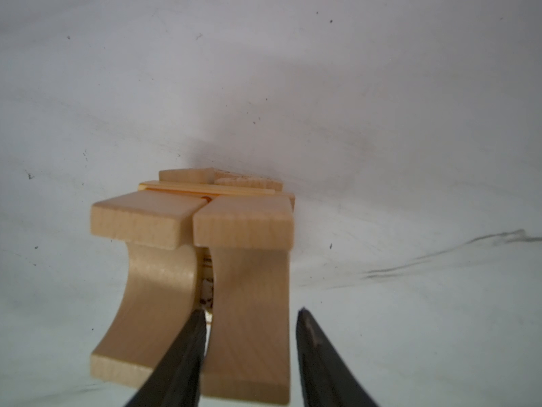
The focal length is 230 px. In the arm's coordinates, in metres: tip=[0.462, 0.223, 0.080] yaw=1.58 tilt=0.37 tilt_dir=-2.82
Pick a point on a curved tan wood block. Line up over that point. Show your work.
Curved tan wood block: pixel (245, 372)
Going straight down, the gripper lands at: (246, 322)
Offset right in the picture ≈ 0.002 m
Offset up in the picture ≈ 0.002 m
Picture right, in the arm's axes = (cos(yaw), sin(yaw)) = (cos(1.58), sin(1.58)) = (-0.009, 1.000)
Picture up, in the arm's axes = (-sin(yaw), cos(yaw)) = (-1.000, -0.009)
Move = offset right × picture right + offset up × picture up = 0.002 × (-0.009, 1.000) + 0.002 × (-1.000, -0.009) = (-0.002, 0.002) m
Goal = tip + move = (0.462, 0.223) + (-0.002, 0.002) = (0.460, 0.225) m
Distance to move = √((-0.002)² + 0.002²) = 0.003 m
Lined up before the move (within 0.02 m)? 0.003 < 0.02, so yes
